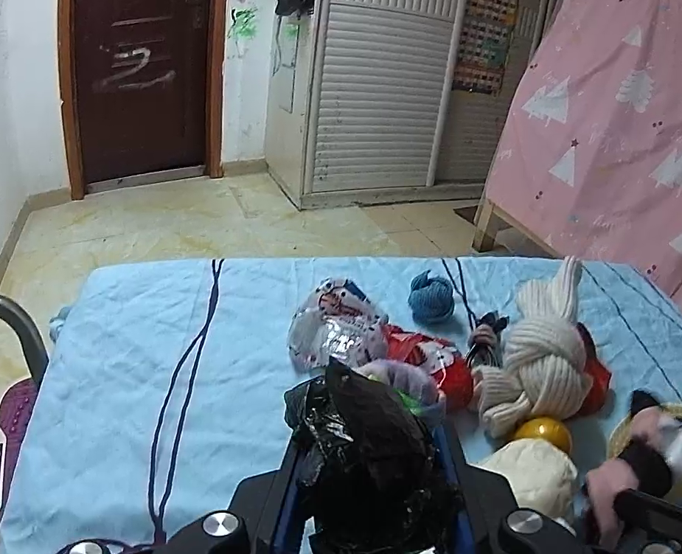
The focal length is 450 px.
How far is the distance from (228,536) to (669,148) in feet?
5.508

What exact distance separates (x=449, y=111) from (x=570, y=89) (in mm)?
875

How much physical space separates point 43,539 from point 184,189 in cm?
243.3

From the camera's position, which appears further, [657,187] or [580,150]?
[580,150]

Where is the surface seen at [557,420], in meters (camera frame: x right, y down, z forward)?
(0.119, 0.077, 0.220)

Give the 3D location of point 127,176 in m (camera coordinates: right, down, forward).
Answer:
(-1.243, -0.605, 2.392)

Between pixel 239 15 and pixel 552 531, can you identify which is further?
pixel 239 15

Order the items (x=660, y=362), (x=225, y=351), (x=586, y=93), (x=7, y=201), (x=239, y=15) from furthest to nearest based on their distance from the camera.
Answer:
1. (x=239, y=15)
2. (x=7, y=201)
3. (x=586, y=93)
4. (x=660, y=362)
5. (x=225, y=351)

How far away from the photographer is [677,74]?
113.5 cm

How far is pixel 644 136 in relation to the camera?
1.282 m

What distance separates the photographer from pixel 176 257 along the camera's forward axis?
1.800 m

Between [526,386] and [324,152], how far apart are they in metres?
2.006

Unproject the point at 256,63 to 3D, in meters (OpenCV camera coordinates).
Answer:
(-0.482, -1.194, 2.306)

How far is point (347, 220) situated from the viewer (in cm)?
221.0

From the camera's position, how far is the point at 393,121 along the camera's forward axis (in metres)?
2.170

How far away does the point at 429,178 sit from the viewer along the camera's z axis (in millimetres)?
2457

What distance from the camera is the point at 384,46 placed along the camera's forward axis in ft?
6.316

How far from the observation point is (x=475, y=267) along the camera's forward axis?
41.3cm

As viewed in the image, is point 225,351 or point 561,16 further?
point 561,16

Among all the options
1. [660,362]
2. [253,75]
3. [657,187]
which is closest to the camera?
[660,362]

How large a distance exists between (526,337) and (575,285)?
0.286 feet

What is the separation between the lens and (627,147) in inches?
52.71

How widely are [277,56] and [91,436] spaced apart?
229.5 cm
